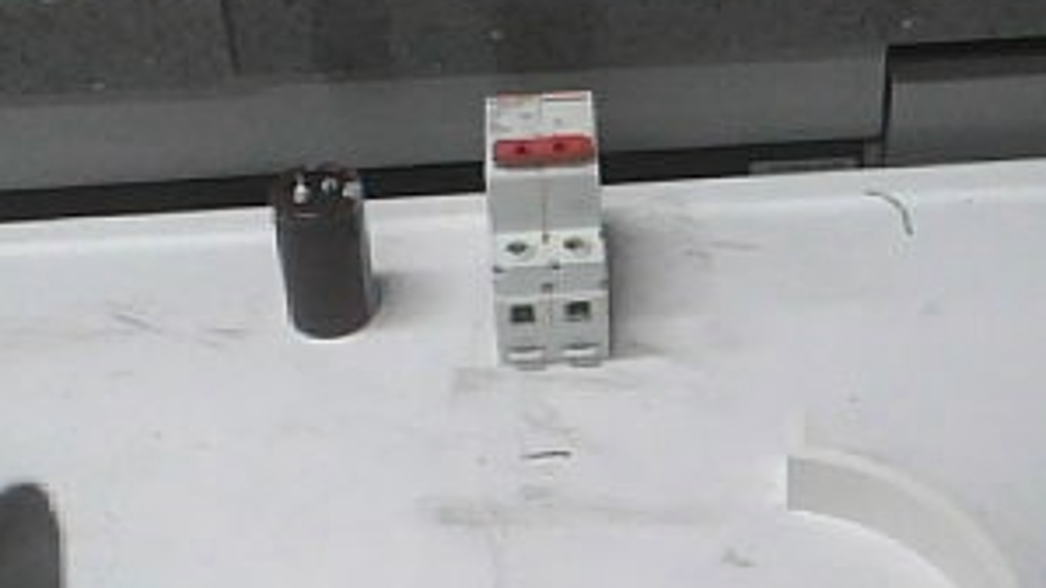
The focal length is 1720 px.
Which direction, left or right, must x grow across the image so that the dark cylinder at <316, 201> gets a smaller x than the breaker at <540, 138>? Right.
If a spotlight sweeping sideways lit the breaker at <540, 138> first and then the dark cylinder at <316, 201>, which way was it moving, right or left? Left.
